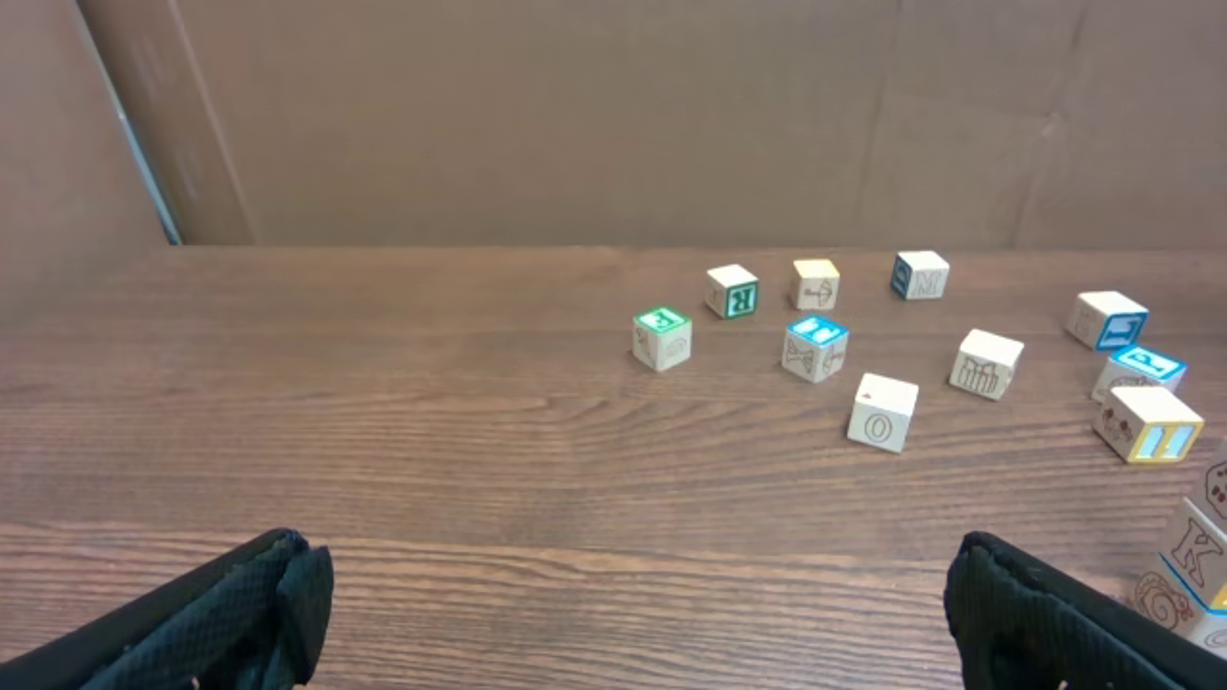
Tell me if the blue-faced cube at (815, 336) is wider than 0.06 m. no
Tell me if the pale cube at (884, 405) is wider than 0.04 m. no
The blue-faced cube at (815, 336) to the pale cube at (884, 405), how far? approximately 0.074 m
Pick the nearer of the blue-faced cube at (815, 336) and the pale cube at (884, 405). the pale cube
